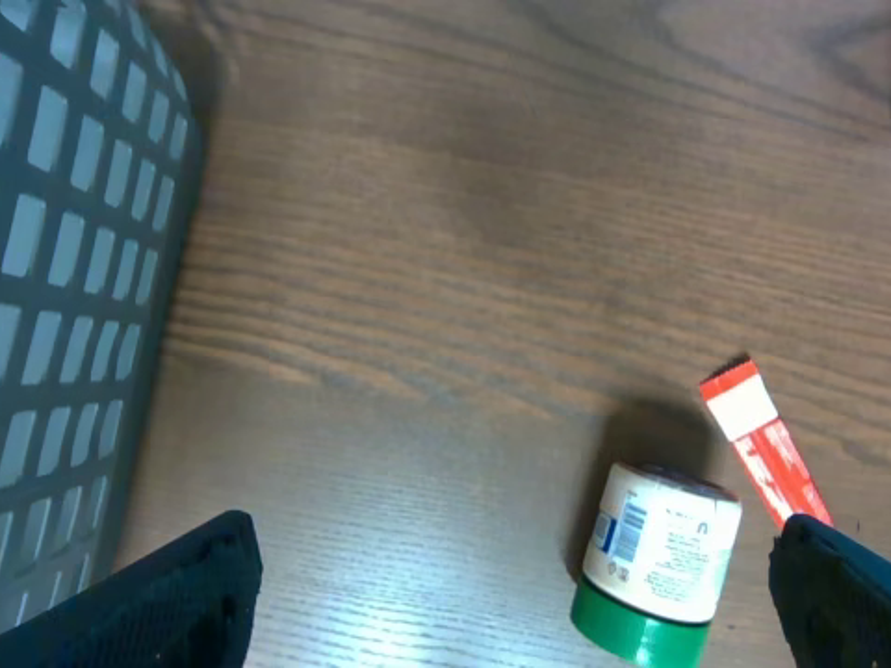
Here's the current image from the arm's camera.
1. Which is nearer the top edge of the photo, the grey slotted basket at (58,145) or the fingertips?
The grey slotted basket at (58,145).
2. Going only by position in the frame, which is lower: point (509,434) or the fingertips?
The fingertips.
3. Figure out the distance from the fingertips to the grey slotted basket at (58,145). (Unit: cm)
Approx. 21.1 cm.
